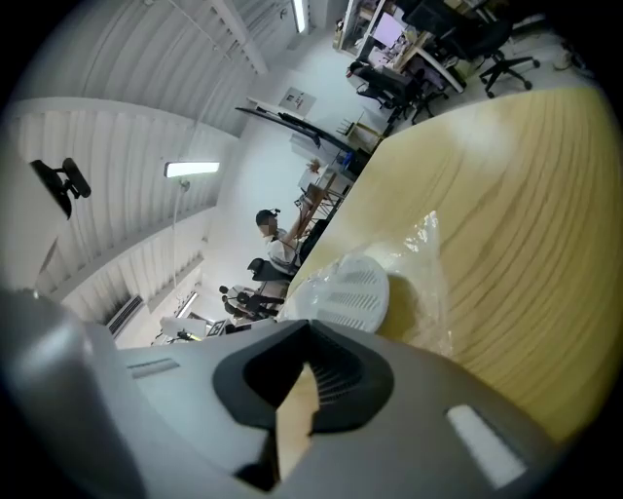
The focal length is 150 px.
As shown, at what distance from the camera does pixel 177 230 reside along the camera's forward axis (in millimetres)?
2560

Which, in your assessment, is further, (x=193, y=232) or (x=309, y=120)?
(x=193, y=232)

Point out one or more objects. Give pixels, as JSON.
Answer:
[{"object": "ribbed slipper sole", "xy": [348, 291]}]

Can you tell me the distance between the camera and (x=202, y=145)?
6.585 feet

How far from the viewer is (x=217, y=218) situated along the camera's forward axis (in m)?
3.562

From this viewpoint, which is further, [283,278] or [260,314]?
[260,314]

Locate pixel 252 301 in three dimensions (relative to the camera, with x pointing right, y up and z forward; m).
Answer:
(-1.385, -1.264, 3.293)

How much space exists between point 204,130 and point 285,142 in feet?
5.280

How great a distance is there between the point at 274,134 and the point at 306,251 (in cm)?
277.5

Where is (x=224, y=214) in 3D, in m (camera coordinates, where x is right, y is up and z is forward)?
(-2.254, 0.895, 3.495)

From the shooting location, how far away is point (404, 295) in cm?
11.7

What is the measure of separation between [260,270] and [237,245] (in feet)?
8.071

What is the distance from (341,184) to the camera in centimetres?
263.8

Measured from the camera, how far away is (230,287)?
14.901ft

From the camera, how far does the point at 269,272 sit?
1821mm

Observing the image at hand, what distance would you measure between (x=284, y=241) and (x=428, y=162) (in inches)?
55.30

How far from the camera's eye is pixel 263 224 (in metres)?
1.517

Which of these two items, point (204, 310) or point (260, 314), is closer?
point (260, 314)
